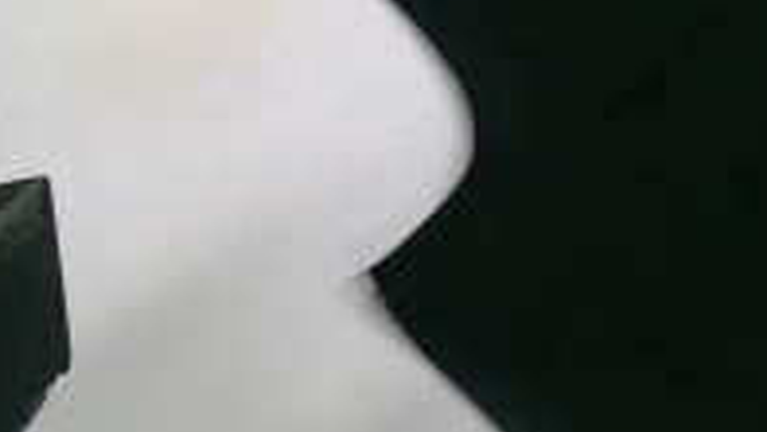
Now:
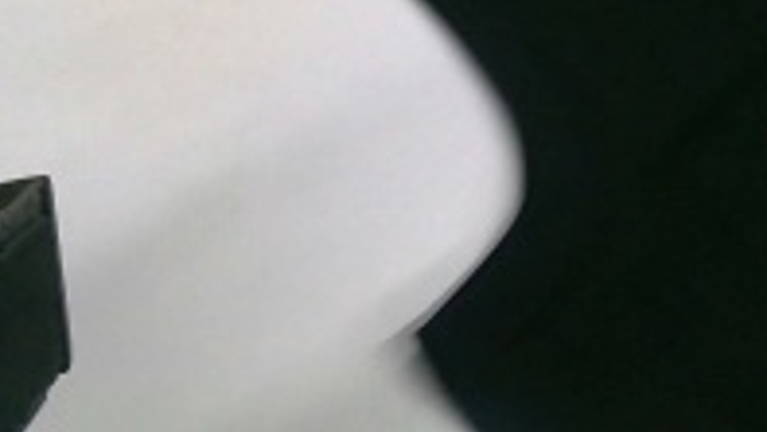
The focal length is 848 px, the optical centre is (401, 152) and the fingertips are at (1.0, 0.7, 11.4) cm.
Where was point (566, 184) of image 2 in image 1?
[510, 148]
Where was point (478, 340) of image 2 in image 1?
[426, 278]
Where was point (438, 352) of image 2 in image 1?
[388, 288]
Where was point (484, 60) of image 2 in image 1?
[441, 46]
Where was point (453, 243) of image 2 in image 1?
[410, 198]
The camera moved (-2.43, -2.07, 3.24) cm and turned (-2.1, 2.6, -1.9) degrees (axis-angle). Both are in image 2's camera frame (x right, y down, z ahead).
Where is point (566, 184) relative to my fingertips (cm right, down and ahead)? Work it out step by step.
Same point in image 1: (510, 148)
Lens distortion: small
Corrected for the turn = (510, 148) rotated by (2.1, -2.6, 1.9) degrees = (472, 120)
Shift in x = 472 - 566 = -94 px
Pixels from centre = 472 - 401 = 71 px
Depth = (focal length · move right - pixels from centre · move ahead) / shift = (848 · (-2.43) - 71 · 3.24) / (-94) = (-2060.64 - 230.04) / (-94) = -2290.68 / (-94) = 24.4 cm
Right of the camera = (x - centre x) · depth / focal length = (566 - 401) · 24.4 / 848 = 4.7 cm
Down from the camera = (y - centre y) · depth / focal length = (184 - 152) · 24.4 / 848 = 0.9 cm
From the fingertips = (right, down, depth) - fingertips = (4.7, 0.9, 24.4) - (1.0, 0.7, 11.4) = (3.7, 0.2, 13.0) cm
Between the fingers? no
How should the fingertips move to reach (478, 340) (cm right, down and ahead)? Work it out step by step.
Same point in image 1: (426, 278)
Lens distortion: small
Corrected for the turn = (426, 278) rotated by (2.1, -2.6, 1.9) degrees = (384, 246)
Shift in x = 384 - 478 = -94 px
Pixels from centre = 384 - 401 = -17 px
Depth = (focal length · move right - pixels from centre · move ahead) / shift = (848 · (-2.43) - (-17) · 3.24) / (-94) = (-2060.64 - (-55.08)) / (-94) = -2005.56 / (-94) = 21.3 cm
Right of the camera = (x - centre x) · depth / focal length = (478 - 401) · 21.3 / 848 = 1.9 cm
Down from the camera = (y - centre y) · depth / focal length = (340 - 152) · 21.3 / 848 = 4.7 cm
From the fingertips = (right, down, depth) - fingertips = (1.9, 4.7, 21.3) - (1.0, 0.7, 11.4) = (0.9, 4.0, 9.9) cm
Between the fingers? no
